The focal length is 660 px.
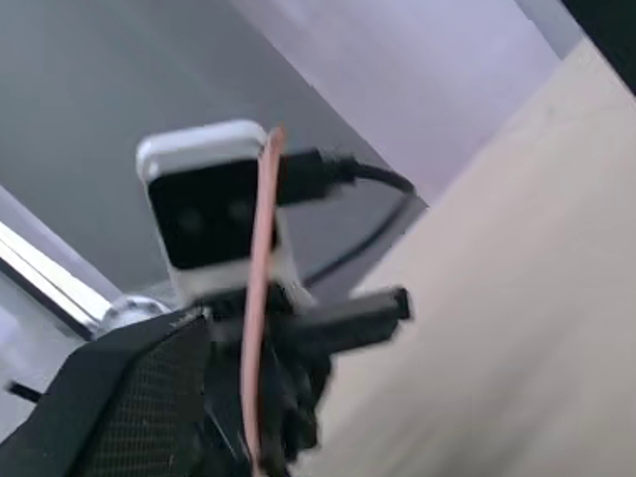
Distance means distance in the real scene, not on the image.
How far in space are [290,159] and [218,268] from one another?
4.8cm

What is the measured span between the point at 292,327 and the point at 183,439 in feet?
0.487

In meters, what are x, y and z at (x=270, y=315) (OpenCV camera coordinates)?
(-0.017, 0.028, 0.237)

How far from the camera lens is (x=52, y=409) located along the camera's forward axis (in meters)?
0.068

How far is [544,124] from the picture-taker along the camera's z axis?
2.033 ft

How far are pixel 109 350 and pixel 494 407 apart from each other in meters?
0.295

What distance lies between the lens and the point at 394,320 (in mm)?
238

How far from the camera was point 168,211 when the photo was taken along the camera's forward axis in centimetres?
22.9

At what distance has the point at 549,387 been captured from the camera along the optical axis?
31.4 centimetres

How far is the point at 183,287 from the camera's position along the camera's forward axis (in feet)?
0.797

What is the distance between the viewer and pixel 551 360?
0.330 metres

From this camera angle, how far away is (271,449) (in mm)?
219

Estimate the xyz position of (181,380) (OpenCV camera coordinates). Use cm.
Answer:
(-1.8, 1.9, 8.7)

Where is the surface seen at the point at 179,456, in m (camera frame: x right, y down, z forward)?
(-0.018, 0.028, 0.085)

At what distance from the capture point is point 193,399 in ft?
0.301
